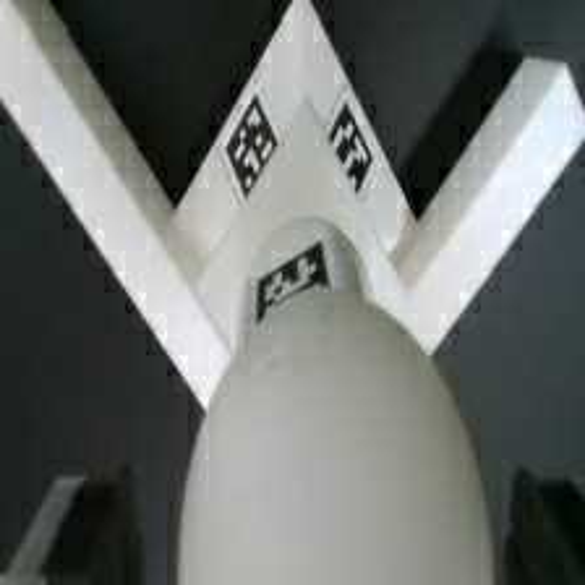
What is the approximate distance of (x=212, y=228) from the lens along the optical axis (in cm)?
19.4

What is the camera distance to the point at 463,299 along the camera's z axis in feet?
0.61

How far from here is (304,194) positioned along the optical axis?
142mm

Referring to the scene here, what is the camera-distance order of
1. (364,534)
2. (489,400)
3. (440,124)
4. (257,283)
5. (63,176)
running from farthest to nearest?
(489,400), (440,124), (63,176), (257,283), (364,534)

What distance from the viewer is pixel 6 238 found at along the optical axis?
0.20 meters

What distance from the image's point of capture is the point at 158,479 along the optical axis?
234 mm

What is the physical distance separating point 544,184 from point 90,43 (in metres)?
0.20

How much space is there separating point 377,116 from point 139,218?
11.2 centimetres

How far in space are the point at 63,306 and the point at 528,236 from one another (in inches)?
9.45

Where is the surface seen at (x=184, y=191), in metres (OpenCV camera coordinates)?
(-0.055, -0.027, 0.203)

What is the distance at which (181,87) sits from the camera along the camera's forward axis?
19.4 centimetres

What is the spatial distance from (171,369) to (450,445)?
17.7 cm

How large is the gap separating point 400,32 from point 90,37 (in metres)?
0.14

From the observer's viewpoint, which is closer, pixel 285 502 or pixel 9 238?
pixel 285 502

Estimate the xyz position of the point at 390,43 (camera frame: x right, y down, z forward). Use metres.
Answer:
(0.044, -0.064, 0.193)

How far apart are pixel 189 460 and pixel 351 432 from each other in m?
0.19

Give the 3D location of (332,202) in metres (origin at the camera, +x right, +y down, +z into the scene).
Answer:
(0.013, -0.017, 0.143)

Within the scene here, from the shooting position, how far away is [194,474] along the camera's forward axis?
0.249 feet

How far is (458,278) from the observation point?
184mm

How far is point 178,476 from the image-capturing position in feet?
0.77

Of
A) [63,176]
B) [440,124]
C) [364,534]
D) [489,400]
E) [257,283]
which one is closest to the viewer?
[364,534]

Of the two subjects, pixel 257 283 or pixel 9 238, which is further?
pixel 9 238

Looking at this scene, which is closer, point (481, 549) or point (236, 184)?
point (481, 549)
